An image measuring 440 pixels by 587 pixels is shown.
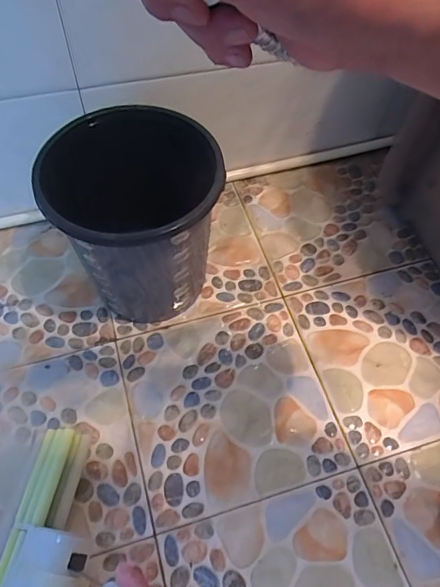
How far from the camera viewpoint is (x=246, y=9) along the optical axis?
164mm

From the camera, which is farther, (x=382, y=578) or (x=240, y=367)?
(x=240, y=367)

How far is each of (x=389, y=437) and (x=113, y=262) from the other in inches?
18.88

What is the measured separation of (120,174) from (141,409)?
0.365 metres

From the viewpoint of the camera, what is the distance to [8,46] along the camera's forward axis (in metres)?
0.564

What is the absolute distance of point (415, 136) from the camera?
70.1cm

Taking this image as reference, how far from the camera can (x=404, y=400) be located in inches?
27.25

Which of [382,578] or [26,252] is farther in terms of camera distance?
[26,252]

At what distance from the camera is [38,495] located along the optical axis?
55.2cm

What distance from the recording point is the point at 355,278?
813mm

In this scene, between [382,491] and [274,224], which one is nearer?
[382,491]

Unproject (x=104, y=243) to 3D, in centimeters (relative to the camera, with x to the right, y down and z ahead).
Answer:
(-13.7, -5.9, 52.2)

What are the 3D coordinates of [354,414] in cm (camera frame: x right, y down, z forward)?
(20.7, 18.6, 68.1)

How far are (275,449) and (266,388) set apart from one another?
0.312 ft

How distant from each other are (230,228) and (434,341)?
417mm

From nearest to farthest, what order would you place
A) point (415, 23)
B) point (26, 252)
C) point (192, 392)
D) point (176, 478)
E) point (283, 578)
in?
point (415, 23) < point (283, 578) < point (176, 478) < point (192, 392) < point (26, 252)

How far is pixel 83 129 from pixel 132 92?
0.487 ft

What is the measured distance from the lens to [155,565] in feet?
1.883

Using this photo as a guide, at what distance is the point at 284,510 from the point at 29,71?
0.710 metres

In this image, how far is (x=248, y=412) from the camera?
67.9 centimetres

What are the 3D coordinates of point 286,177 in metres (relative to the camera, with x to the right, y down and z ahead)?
(0.140, -0.245, 0.942)

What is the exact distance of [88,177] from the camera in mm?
678

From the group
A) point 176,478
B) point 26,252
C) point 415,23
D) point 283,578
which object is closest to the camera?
point 415,23
